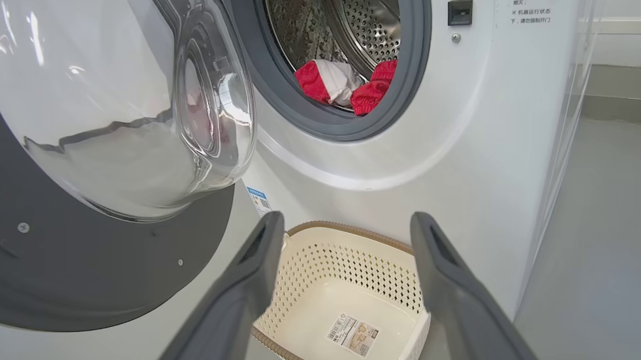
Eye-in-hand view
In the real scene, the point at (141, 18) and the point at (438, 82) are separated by 293 millimeters, point to point.
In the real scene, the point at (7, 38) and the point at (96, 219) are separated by 141 millimeters, point to point.
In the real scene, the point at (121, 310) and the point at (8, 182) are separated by 141 millimeters, point to point.
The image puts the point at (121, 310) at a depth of 289 millimeters.
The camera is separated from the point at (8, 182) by 213 millimeters.
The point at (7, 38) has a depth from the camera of 219 millimeters.
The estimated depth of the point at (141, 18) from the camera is 280 millimeters.
